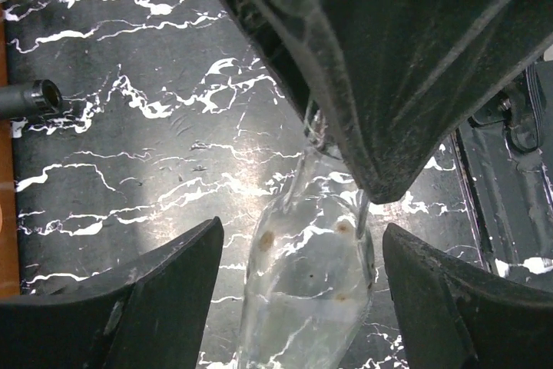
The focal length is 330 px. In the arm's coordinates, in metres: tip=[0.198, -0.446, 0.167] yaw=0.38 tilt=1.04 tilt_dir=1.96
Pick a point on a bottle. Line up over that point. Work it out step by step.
Bottle: pixel (309, 270)
Spot straight below the gripper: (299, 227)
Error right in the picture ≈ 0.005 m
Error up in the picture ≈ -0.017 m
Picture right, in the arm's axes = (cos(yaw), sin(yaw)) = (cos(0.38), sin(0.38)) = (0.929, 0.371)
Picture up, in the arm's axes = (-sin(yaw), cos(yaw)) = (-0.371, 0.929)
Move = error right × picture right + error up × picture up = 0.005 × (0.929, 0.371) + (-0.017) × (-0.371, 0.929) = (0.011, -0.014) m
Target = tip + move = (0.198, -0.446) + (0.011, -0.014) = (0.209, -0.460) m
Distance to move = √(0.011² + (-0.014)²) = 0.018 m
Lined up to begin with (within 0.02 m)? 0.018 < 0.02, so yes
